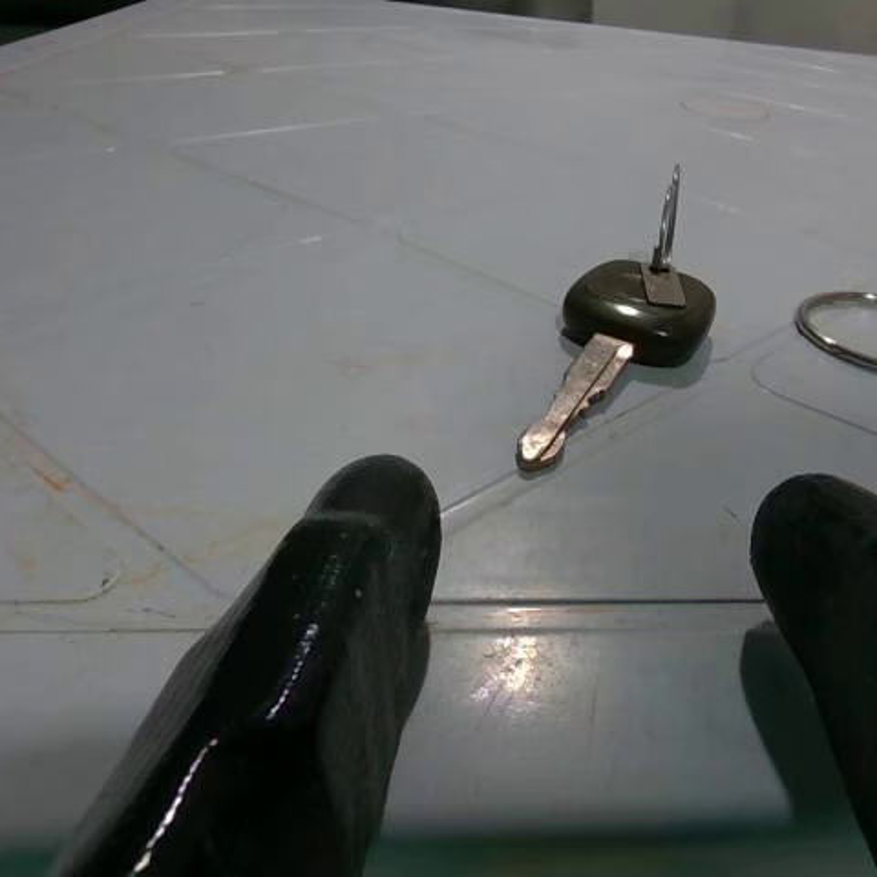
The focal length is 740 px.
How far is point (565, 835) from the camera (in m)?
0.090
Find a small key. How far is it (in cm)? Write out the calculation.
Location: (611, 318)
Opposite edges: (568, 290), (652, 364)
Size in pixels = sqrt((652 - 568)^2 + (364 - 290)^2) = 112 px
Physical size ≈ 2.9 cm
Distance from the camera = focal length * physical size / size in pixels = 740 * 2.9 / 112 = 19.2 cm
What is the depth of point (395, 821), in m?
0.089
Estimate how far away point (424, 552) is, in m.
0.099
